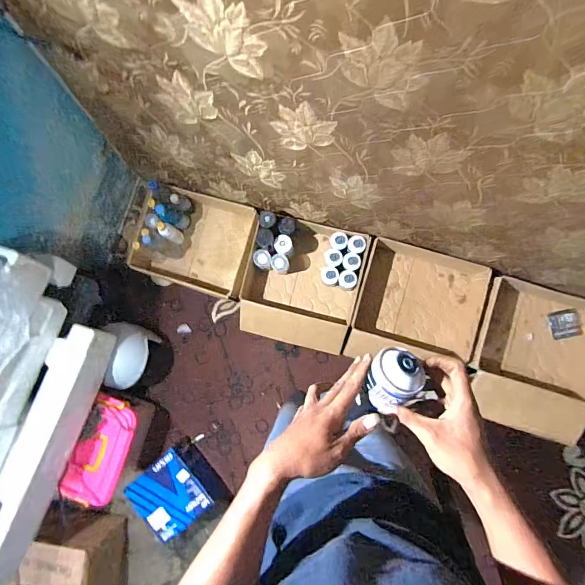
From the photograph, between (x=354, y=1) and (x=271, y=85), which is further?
(x=271, y=85)

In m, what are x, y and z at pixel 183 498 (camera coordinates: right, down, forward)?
(-0.377, 0.713, 1.229)

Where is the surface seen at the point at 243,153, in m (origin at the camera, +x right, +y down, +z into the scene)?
(-0.141, -0.400, 1.020)

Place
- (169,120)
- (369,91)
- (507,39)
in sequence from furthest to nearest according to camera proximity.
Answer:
(169,120)
(369,91)
(507,39)

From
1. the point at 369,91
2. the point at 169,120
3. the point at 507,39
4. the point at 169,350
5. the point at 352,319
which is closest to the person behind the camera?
the point at 507,39

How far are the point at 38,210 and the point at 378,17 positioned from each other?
3.443ft

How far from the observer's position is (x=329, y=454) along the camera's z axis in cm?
39.8

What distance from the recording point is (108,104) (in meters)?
0.986

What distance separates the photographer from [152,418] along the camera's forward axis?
1394 millimetres

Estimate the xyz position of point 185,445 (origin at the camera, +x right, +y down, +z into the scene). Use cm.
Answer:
(-41.4, 59.4, 137.7)

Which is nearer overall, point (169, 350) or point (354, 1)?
point (354, 1)

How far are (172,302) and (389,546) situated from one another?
1.207m

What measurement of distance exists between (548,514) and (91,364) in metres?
1.673

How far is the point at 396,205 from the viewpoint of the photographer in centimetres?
106.7

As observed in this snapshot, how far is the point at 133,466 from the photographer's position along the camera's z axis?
1.352 meters

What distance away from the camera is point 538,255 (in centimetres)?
106.6

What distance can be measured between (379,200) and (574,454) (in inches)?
45.75

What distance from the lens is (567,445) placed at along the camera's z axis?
124.8cm

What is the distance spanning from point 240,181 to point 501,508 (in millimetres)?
1067

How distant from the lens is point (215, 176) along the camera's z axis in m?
1.195

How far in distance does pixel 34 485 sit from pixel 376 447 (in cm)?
100.9

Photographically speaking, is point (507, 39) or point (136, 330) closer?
point (507, 39)

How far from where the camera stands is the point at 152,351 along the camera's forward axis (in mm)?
1387
